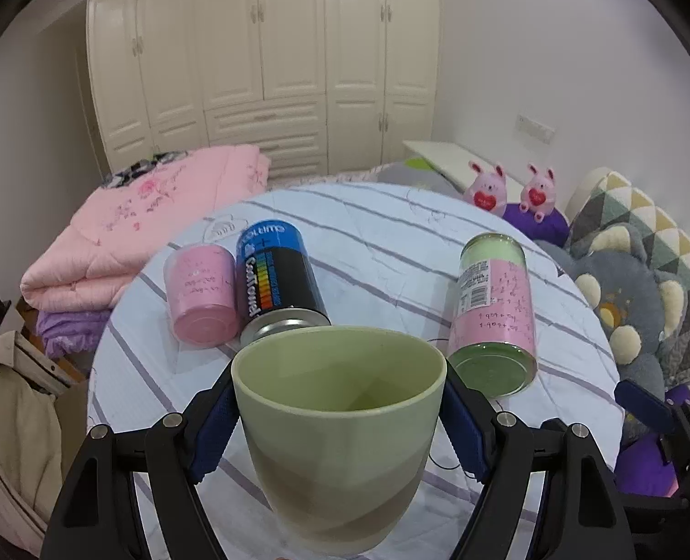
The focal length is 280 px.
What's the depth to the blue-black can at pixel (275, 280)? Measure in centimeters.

Somewhere near 18.9 centimeters.

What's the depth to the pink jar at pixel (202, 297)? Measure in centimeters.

Somewhere near 19.1 centimeters.

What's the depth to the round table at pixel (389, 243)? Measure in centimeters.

Somewhere near 32.3 centimeters.

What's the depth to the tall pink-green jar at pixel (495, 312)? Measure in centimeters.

Somewhere near 16.5 centimeters.

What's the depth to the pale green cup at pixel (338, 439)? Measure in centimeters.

Somewhere near 6.6 centimeters.

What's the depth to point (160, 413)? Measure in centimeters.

Somewhere near 16.4 centimeters.

